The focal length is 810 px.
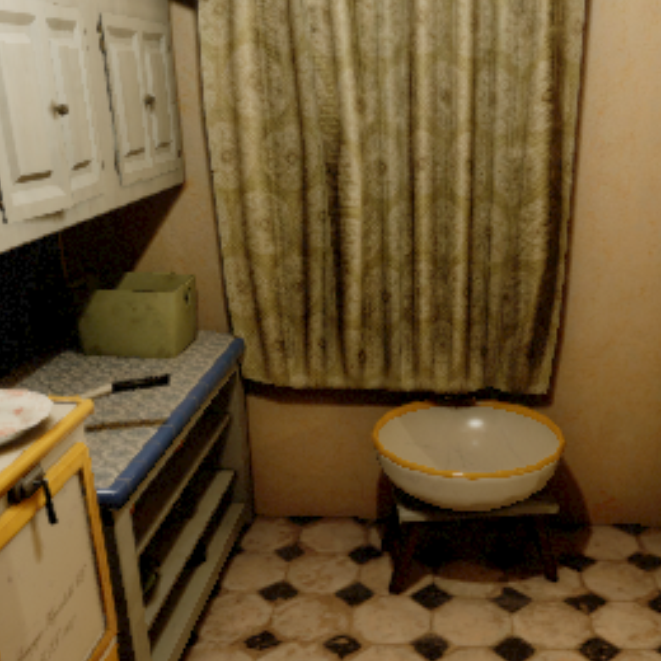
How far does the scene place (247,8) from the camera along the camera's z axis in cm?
284

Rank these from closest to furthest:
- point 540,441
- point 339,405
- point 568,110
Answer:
point 568,110, point 540,441, point 339,405

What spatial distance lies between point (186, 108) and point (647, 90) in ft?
5.22

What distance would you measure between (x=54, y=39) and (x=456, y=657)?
80.2 inches

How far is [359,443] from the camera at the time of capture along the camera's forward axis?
10.9 ft

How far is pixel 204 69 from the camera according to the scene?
9.56ft

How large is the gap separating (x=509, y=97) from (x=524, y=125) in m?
0.11

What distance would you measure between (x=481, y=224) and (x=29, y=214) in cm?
153

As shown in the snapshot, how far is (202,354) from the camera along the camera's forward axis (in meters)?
2.97

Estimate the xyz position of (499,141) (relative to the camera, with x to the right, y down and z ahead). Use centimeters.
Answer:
(60, -64, 285)

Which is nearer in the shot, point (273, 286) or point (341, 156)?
point (341, 156)

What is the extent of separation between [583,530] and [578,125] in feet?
5.28

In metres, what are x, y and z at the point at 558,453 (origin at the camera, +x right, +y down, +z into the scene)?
(0.79, 0.43, 2.68)

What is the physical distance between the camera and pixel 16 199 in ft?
6.42

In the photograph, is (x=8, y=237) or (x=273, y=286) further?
(x=273, y=286)

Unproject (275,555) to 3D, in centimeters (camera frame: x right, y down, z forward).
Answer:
(-20, 89, 317)

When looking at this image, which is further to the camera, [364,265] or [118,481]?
[364,265]

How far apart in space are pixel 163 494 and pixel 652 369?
187cm

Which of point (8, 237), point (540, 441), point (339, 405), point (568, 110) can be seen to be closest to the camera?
point (8, 237)

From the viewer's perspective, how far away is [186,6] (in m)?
2.98

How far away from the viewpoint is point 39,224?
2069mm

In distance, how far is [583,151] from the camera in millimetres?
2884

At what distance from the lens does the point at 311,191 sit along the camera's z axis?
3021 millimetres
